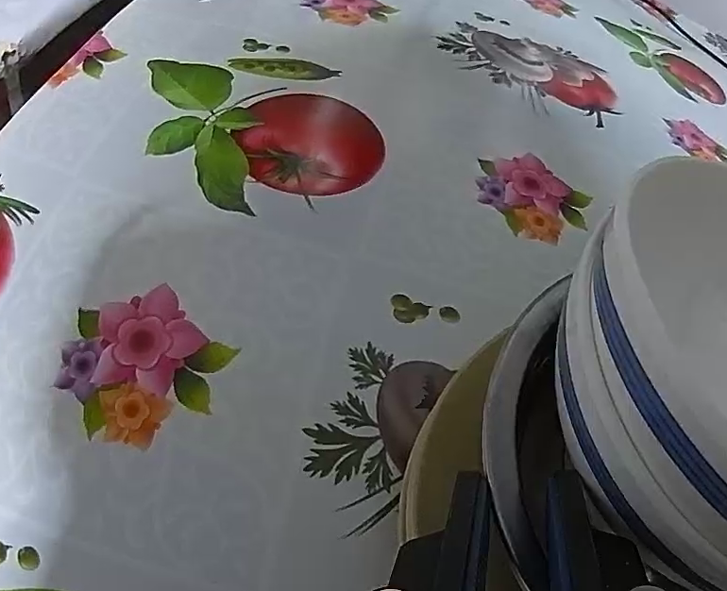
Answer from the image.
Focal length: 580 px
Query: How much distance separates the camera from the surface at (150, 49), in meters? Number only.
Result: 0.27
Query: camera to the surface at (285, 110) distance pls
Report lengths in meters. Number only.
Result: 0.26
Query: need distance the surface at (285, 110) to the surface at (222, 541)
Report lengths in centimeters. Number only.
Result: 19
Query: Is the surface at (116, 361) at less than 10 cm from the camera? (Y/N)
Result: N.
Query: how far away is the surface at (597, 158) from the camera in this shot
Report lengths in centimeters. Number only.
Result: 29
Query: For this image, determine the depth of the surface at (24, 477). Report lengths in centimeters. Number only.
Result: 15
